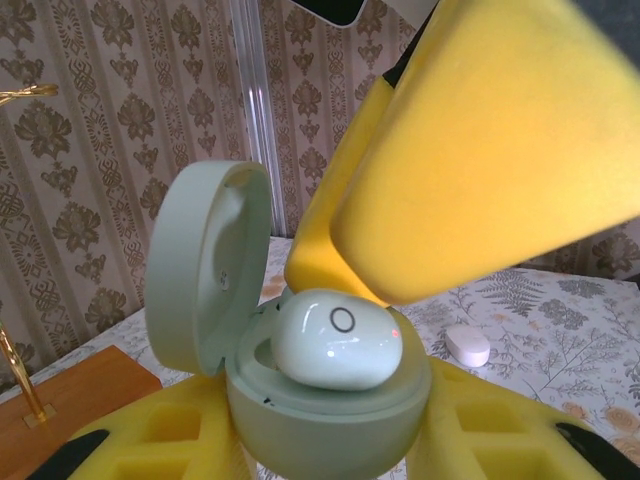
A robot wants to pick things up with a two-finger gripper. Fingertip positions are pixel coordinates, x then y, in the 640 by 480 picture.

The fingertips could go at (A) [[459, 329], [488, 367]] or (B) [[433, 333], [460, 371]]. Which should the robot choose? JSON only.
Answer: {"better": "A", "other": "slips"}

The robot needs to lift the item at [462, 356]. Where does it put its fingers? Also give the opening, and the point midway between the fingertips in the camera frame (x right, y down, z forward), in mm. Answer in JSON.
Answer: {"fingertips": [[440, 335], [490, 366]], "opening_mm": 72, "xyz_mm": [168, 131, 465]}

